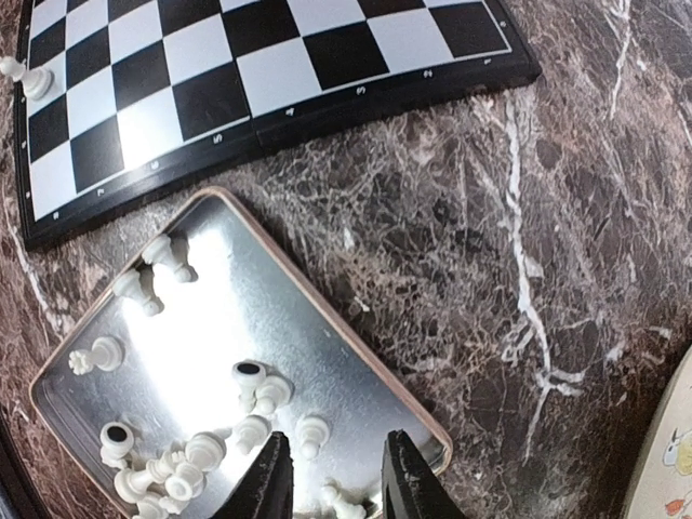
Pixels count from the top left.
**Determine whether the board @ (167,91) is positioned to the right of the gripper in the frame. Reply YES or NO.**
NO.

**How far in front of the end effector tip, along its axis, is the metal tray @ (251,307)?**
Approximately 7.5 centimeters.

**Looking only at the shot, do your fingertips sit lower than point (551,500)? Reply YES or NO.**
NO.

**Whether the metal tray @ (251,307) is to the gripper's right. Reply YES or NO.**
NO.

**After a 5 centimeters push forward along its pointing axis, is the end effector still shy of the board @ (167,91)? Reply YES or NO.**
YES.

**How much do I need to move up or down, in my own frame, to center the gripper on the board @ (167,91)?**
Looks like 9.4 centimeters up.

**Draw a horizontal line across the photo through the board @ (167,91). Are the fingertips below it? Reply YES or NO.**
YES.

